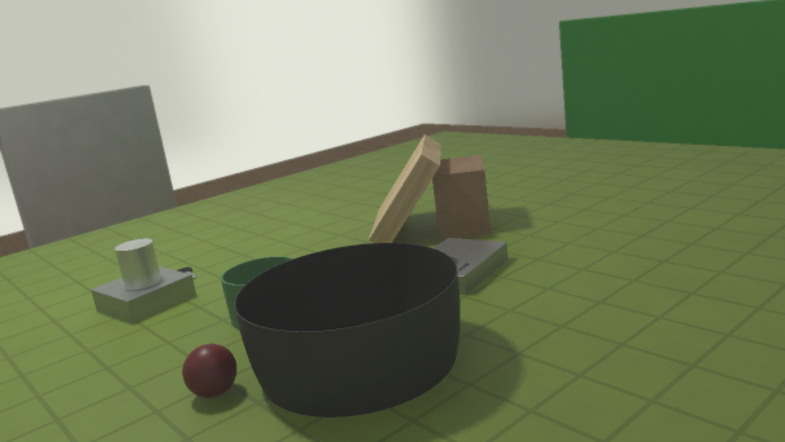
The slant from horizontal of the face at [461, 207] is 90°.
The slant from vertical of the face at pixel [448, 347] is 10°.
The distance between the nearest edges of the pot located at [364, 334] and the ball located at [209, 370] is 0.4 inches.
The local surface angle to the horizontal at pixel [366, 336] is 89°.
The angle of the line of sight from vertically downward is 74°.
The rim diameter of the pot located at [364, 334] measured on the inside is 7.1 inches.
